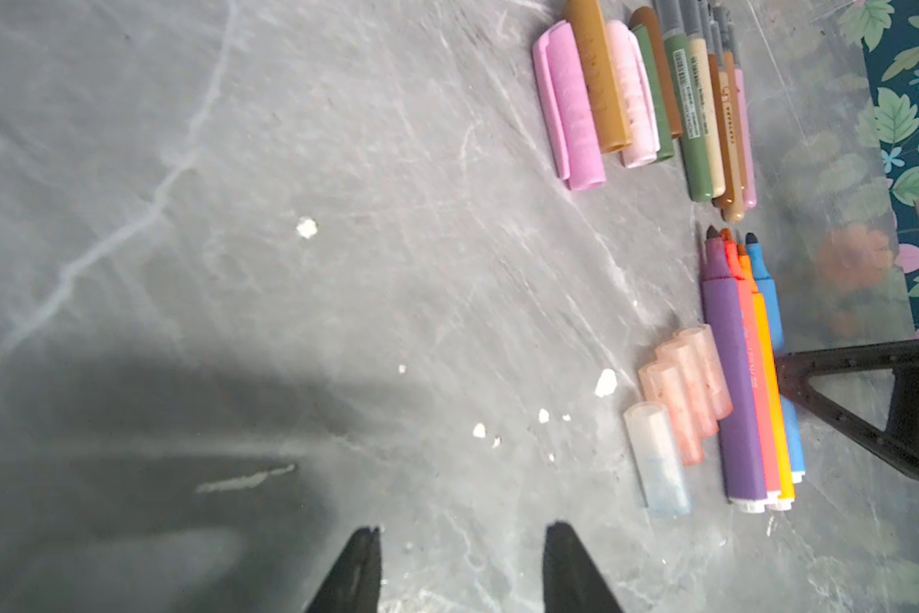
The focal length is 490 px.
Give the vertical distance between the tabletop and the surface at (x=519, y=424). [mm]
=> 0 millimeters.
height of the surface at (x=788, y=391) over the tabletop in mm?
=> 17 millimeters.
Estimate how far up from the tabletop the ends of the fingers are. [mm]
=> 30 millimeters.
